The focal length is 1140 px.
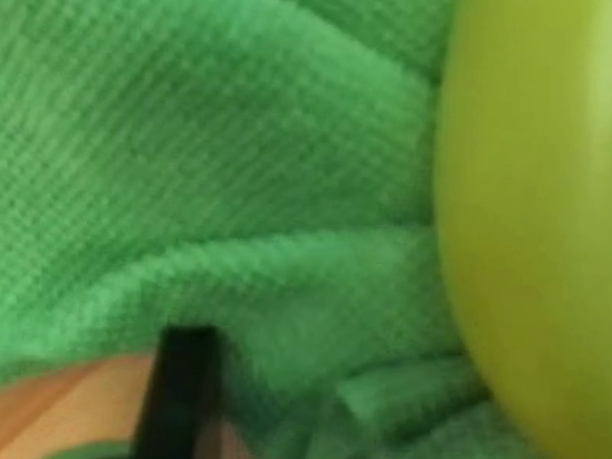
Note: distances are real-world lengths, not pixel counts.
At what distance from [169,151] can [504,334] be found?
1.89 inches

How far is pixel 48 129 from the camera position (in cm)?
14.4

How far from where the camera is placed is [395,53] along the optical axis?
0.140 m

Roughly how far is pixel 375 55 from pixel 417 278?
0.092 feet

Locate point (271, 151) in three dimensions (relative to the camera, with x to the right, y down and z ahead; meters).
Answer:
(-0.004, -0.010, 0.140)

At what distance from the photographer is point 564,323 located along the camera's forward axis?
119 mm

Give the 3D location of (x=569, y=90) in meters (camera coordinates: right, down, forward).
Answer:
(0.027, -0.014, 0.117)

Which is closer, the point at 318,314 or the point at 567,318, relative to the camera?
the point at 567,318

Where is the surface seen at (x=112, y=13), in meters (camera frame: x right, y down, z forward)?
(-0.022, -0.025, 0.132)

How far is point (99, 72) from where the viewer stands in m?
0.137

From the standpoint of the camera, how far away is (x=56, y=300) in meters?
0.154

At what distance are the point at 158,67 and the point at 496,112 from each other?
4.1cm

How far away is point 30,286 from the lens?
0.154 meters

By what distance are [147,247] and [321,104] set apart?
0.104 feet

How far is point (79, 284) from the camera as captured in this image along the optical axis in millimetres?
153

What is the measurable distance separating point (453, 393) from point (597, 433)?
2.7cm

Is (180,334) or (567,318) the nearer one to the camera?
(567,318)

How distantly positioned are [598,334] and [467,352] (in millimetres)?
19

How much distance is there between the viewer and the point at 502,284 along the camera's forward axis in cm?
12.3

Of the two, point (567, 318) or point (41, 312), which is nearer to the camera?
point (567, 318)

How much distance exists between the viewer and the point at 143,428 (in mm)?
131
